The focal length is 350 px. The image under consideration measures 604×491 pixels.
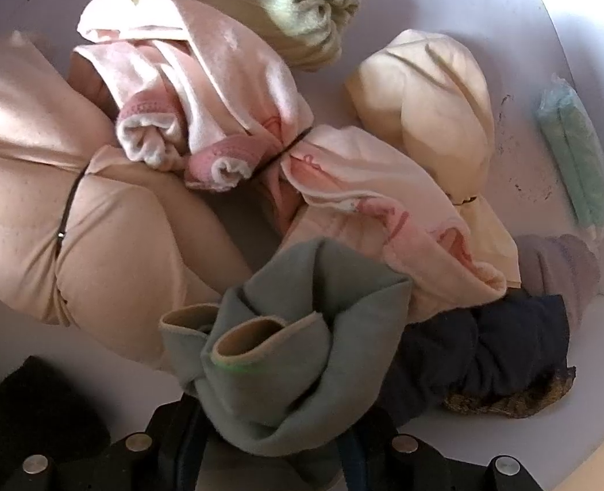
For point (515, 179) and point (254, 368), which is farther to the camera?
point (515, 179)

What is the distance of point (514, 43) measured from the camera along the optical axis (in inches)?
7.39

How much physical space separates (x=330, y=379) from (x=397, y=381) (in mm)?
75

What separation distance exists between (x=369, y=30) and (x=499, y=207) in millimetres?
120

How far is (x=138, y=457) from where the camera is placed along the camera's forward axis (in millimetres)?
61

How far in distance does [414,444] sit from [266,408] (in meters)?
0.036

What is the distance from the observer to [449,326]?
131 mm

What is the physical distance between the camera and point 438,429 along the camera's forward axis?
155mm

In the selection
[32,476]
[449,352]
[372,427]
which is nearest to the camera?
[32,476]

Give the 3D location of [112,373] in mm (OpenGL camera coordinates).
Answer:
(-88, -59, -142)

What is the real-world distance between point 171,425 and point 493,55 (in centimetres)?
25.3

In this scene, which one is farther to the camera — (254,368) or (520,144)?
(520,144)

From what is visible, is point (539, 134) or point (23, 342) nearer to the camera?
point (23, 342)

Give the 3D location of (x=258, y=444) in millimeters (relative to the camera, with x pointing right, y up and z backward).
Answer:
(-8, -39, -63)

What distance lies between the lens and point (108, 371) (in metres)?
0.142

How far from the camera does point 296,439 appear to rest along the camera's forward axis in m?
0.063

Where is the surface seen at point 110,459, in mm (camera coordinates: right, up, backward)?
(-40, -45, -58)

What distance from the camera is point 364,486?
2.43 inches

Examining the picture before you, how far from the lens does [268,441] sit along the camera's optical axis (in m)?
0.063

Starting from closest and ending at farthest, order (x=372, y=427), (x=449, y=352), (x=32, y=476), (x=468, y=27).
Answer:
(x=32, y=476), (x=372, y=427), (x=449, y=352), (x=468, y=27)

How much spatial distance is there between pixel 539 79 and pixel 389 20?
12.7 centimetres

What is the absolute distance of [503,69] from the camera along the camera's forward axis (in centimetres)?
18.5

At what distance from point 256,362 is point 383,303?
29mm
